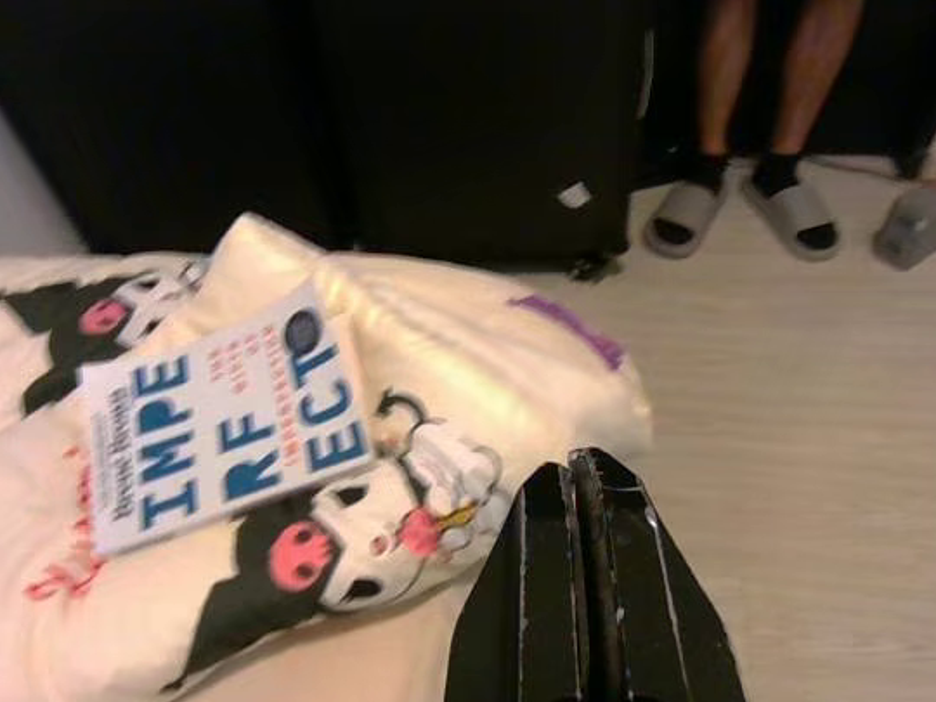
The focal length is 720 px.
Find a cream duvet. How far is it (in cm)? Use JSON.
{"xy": [486, 357], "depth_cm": 49.8}
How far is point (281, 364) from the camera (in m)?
0.47
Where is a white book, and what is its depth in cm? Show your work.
Location: (215, 442)
Opposite edges: (88, 463), (348, 371)
Span in pixels = √((348 - 88)² + (463 - 371)²) = 276 px
Physical span ≈ 18.5 cm
Depth = focal length · physical span / span in pixels = 720 · 18.5 / 276 = 48.3 cm
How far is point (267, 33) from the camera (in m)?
0.90
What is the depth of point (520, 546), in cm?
8.3
